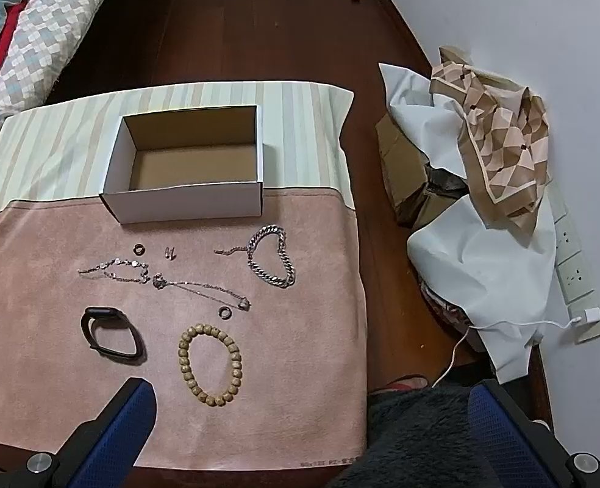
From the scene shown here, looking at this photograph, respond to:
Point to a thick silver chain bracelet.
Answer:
[272, 257]

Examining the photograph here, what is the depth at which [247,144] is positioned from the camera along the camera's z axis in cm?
49.0

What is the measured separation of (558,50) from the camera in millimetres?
592

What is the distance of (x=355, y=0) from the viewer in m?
1.531

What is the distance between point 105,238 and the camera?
0.420 m

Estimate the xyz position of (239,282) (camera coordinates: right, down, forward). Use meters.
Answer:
(-0.066, 0.042, 0.409)

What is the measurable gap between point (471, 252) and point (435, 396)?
0.515 meters

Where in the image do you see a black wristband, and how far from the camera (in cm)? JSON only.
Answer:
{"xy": [111, 333], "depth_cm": 37.0}

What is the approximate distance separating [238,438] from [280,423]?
1.80 inches

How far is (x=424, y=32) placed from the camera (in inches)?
47.34

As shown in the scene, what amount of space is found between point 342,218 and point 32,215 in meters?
0.425

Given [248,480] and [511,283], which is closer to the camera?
[248,480]

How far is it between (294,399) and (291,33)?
1408 mm

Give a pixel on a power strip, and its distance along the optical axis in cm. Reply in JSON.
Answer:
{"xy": [577, 281], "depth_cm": 64.2}

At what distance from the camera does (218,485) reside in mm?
313

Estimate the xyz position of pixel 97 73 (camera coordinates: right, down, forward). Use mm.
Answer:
(-772, -665, 1181)

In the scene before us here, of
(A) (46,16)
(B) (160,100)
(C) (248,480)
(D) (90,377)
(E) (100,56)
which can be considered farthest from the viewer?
(E) (100,56)

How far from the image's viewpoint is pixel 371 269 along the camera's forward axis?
0.914 m

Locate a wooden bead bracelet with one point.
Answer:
(211, 365)

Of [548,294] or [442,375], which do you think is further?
[442,375]

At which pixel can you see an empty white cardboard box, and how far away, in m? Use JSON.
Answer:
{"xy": [186, 208], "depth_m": 0.415}

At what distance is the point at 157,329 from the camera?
0.378 metres
